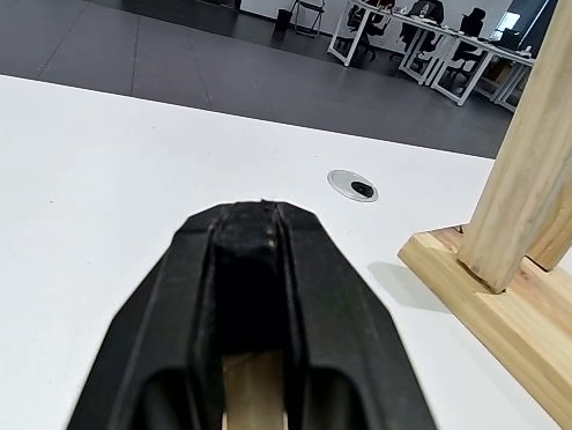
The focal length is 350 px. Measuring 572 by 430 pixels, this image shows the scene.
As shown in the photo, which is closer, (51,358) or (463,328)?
(51,358)

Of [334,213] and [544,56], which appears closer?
[544,56]

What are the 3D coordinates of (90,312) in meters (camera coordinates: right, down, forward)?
(-0.105, 0.053, 0.187)

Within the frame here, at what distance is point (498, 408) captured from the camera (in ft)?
0.718

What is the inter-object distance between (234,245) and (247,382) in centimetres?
2.9

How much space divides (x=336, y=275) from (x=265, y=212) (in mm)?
25

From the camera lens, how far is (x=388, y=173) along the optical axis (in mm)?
472

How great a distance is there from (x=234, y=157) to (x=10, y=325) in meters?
0.249

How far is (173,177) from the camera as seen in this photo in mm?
311

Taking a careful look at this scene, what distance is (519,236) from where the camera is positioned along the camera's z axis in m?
0.244

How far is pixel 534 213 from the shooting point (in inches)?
9.18

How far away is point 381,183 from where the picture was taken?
0.440m

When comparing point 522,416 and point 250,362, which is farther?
point 522,416

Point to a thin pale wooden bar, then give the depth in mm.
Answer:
(252, 413), 77 mm

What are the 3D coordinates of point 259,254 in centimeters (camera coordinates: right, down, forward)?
(-0.5, 0.8, 6.8)

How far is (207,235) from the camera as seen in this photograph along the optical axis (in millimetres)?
75

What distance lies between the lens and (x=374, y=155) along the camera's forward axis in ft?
1.659

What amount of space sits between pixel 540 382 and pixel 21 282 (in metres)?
0.317
